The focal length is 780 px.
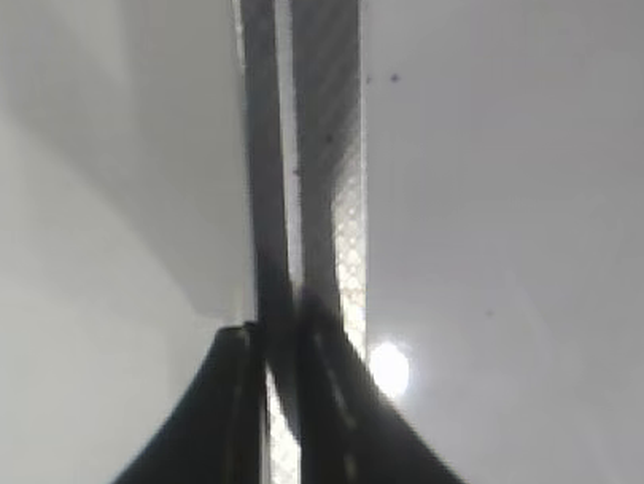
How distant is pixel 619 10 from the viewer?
4.61 inches

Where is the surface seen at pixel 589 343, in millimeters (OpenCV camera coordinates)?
(48, 18, 147)

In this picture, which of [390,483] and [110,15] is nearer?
[390,483]

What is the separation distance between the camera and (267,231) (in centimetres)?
11.8

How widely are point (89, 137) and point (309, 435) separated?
5.5 centimetres

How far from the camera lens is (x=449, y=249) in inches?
5.27

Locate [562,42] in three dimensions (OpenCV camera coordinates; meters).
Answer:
(0.036, -0.030, 0.118)

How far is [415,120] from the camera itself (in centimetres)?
12.2

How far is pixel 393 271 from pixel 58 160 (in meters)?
0.058

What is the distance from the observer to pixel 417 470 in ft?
0.271

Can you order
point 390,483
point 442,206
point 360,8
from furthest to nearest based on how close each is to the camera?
1. point 442,206
2. point 360,8
3. point 390,483

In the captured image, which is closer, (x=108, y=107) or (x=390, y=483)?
(x=390, y=483)

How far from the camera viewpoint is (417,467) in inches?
3.26

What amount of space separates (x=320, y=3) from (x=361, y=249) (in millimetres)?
38

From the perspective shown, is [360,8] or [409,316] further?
[409,316]

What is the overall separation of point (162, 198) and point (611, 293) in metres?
0.079

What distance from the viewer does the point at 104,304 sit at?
0.132 m

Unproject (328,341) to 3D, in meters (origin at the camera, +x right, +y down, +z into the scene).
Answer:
(0.001, 0.014, 0.111)

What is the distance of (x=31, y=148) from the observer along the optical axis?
0.384 feet

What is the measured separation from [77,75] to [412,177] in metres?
0.055

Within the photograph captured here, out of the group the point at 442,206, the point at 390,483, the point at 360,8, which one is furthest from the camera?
the point at 442,206

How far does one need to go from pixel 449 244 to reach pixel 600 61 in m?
0.037

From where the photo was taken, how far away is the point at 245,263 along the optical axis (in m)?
0.131
